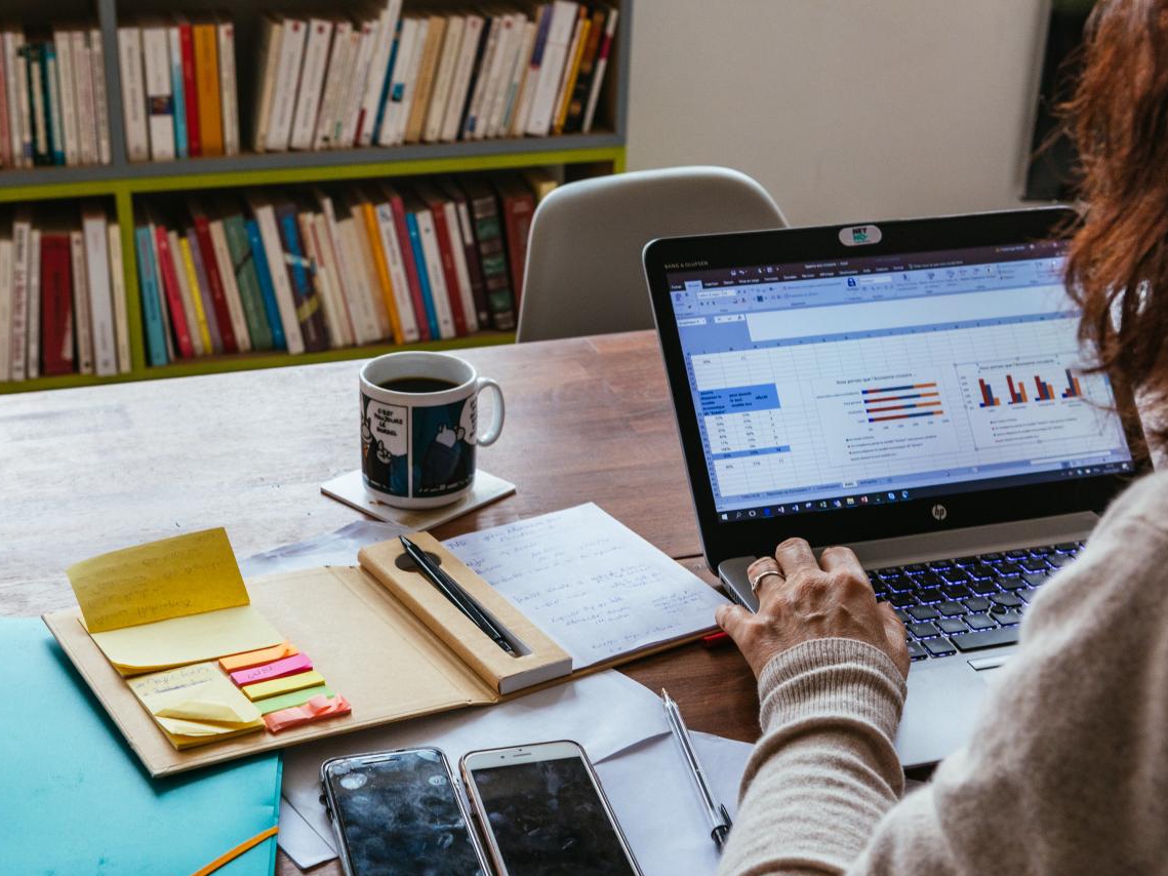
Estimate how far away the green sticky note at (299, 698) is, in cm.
90.3
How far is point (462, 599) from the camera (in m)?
1.038
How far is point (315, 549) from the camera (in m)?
1.135
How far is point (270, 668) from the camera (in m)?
0.930
